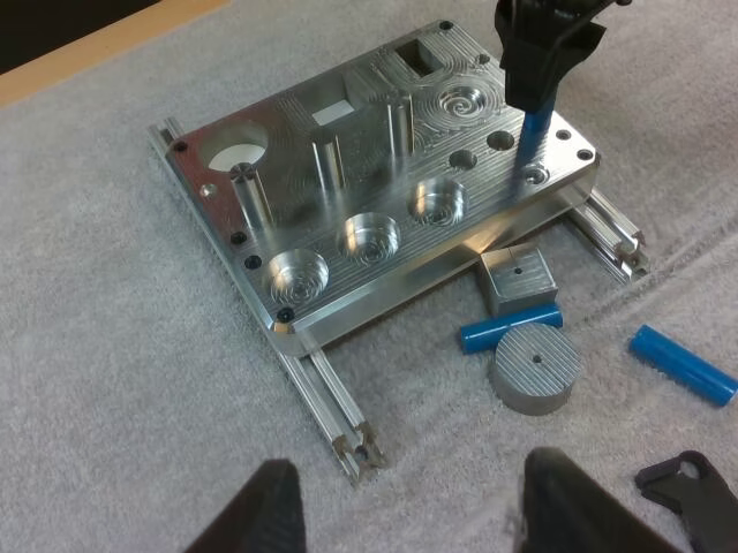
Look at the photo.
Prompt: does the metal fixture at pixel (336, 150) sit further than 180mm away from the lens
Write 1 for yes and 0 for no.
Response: 1

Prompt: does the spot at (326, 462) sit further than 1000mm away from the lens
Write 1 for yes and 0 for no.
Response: 0

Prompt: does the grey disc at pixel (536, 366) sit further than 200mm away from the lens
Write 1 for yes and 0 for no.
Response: 1

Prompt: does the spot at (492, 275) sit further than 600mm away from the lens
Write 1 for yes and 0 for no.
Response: 0

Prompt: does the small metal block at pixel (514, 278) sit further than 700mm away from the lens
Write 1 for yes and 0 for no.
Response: 0

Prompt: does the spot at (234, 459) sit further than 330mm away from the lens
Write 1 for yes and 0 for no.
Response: 1

